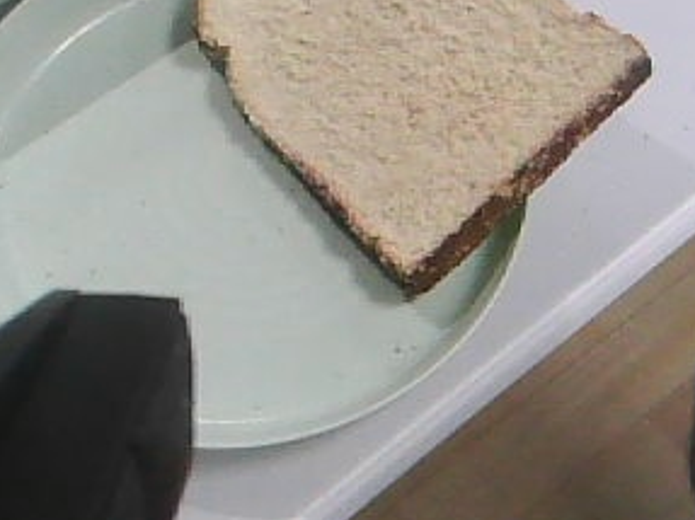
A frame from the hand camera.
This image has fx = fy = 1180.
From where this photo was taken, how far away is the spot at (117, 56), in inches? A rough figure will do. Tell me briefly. Depth: 16 inches.
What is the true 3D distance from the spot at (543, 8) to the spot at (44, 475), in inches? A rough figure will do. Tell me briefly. Around 13 inches.
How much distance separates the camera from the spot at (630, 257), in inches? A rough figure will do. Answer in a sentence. The camera is 15 inches from the spot at (630, 257).
